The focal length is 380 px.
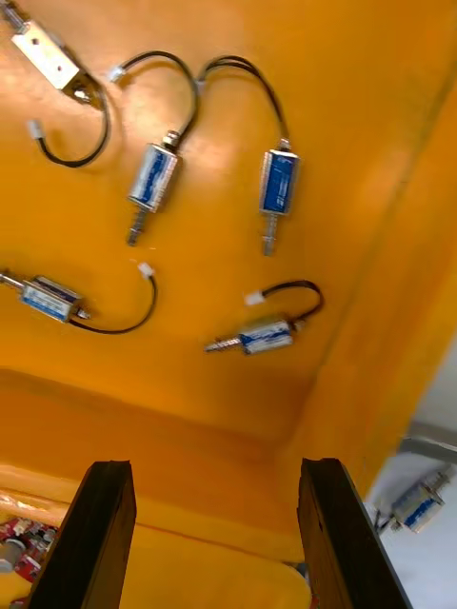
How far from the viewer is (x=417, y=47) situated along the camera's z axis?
17.9 centimetres

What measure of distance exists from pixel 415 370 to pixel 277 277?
87 millimetres

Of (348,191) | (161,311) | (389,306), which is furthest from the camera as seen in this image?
(161,311)

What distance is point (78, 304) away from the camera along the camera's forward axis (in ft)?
0.712

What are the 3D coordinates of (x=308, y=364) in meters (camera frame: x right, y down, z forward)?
(0.056, 0.043, 0.232)

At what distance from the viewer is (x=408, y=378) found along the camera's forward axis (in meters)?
0.160

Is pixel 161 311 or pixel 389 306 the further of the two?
pixel 161 311

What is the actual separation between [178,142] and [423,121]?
12.6 centimetres

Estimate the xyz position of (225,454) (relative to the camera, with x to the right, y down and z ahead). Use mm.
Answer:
(4, 98, 231)

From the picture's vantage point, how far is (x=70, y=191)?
20.2cm

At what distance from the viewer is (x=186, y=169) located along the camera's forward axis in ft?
0.648

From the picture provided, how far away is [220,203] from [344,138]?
72 mm

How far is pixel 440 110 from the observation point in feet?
0.613

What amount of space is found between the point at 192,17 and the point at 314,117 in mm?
75

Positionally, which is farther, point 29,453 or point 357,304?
point 357,304

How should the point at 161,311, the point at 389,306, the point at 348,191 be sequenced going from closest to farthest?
the point at 389,306 < the point at 348,191 < the point at 161,311

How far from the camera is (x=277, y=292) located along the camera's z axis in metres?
0.218

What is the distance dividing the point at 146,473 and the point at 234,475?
52 mm

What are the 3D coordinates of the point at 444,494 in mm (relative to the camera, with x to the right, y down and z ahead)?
(158, 140, 259)

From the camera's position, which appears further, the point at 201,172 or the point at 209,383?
the point at 209,383

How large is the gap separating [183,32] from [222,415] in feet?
0.708

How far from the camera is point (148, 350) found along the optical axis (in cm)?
23.0

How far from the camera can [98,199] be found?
0.203 metres
